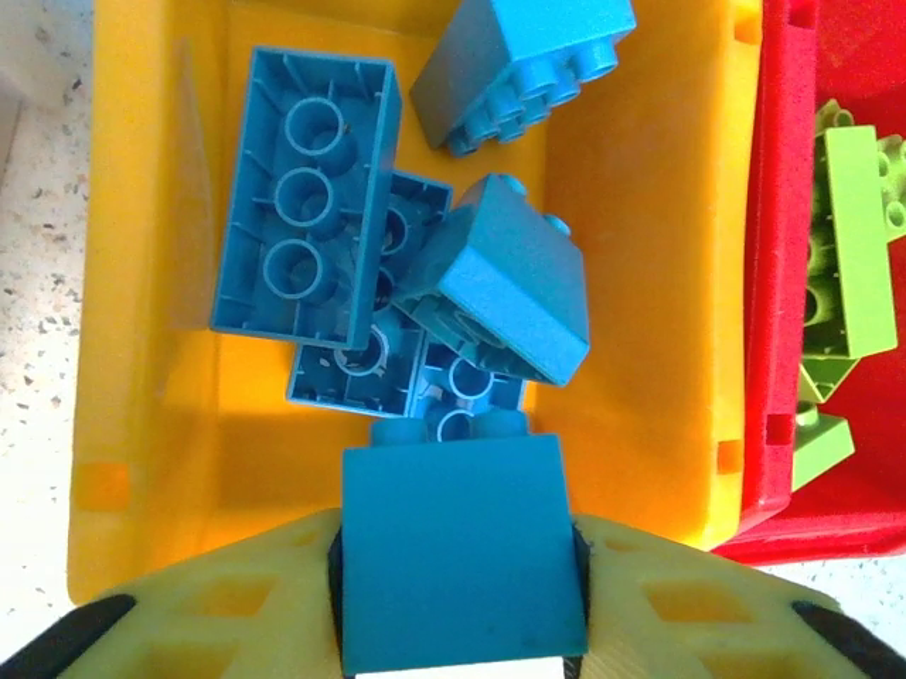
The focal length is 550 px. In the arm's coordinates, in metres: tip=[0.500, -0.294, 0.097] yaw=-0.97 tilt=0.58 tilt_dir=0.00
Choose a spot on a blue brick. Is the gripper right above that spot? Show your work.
Blue brick: pixel (460, 552)
Going straight down, the gripper lands at: (460, 541)
Offset right in the picture ≈ -0.006 m
Offset up in the picture ≈ 0.005 m
Picture right, in the arm's axes = (cos(yaw), sin(yaw)) = (cos(-0.97), sin(-0.97)) = (0.565, -0.825)
Picture up, in the arm's axes = (-sin(yaw), cos(yaw)) = (0.825, 0.565)
Move = offset right · picture right + offset up · picture up = -0.006 · (0.565, -0.825) + 0.005 · (0.825, 0.565) = (0.001, 0.008) m
New position = tip + move = (0.500, -0.294) + (0.001, 0.008) = (0.501, -0.286) m
Distance to move = √(0.001² + 0.008²) = 0.008 m
Lined up (within 0.02 m)? 0.008 < 0.02, so yes
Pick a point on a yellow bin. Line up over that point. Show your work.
Yellow bin: pixel (637, 283)
Going straight down, the gripper lands at: (460, 541)
Offset right in the picture ≈ 0.052 m
Offset up in the picture ≈ 0.047 m
Picture right, in the arm's axes = (cos(yaw), sin(yaw)) = (cos(-0.97), sin(-0.97)) = (0.565, -0.825)
Picture up, in the arm's axes = (-sin(yaw), cos(yaw)) = (0.825, 0.565)
Move = offset right · picture right + offset up · picture up = 0.052 · (0.565, -0.825) + 0.047 · (0.825, 0.565) = (0.068, -0.016) m
New position = tip + move = (0.500, -0.294) + (0.068, -0.016) = (0.568, -0.310) m
Distance to move = √(0.068² + (-0.016)²) = 0.070 m
Lined up before the move (within 0.02 m)? 0.070 ≥ 0.02, so no
